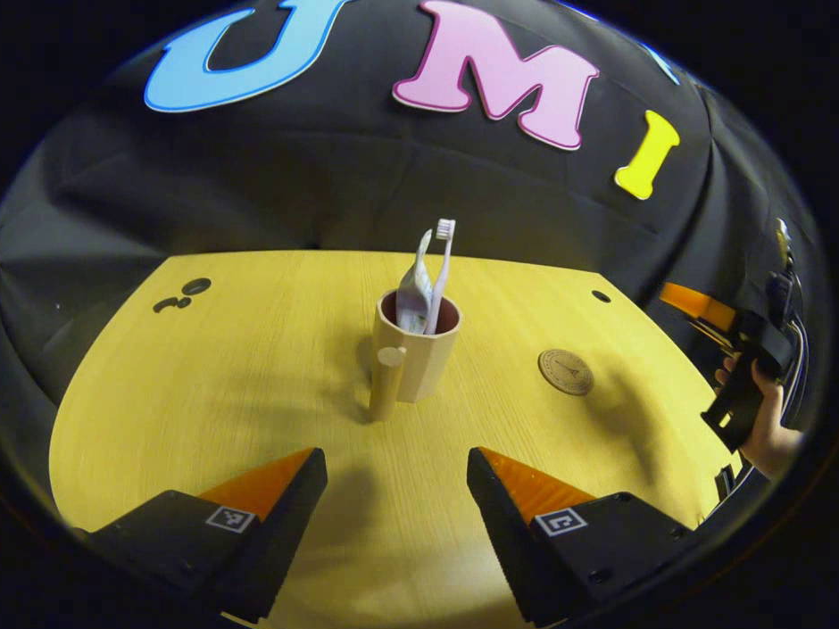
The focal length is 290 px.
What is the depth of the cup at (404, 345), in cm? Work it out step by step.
Actual span ≈ 6.7 cm
Opposite edges: (372, 341), (450, 353)
Span in pixels = sqrt((450 - 372)^2 + (353 - 341)^2) = 79 px
Distance from the camera = focal length * actual span / span in pixels = 290 * 6.7 / 79 = 24.6 cm
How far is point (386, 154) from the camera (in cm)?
35.7
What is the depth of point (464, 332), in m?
0.39
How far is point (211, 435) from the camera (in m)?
0.21
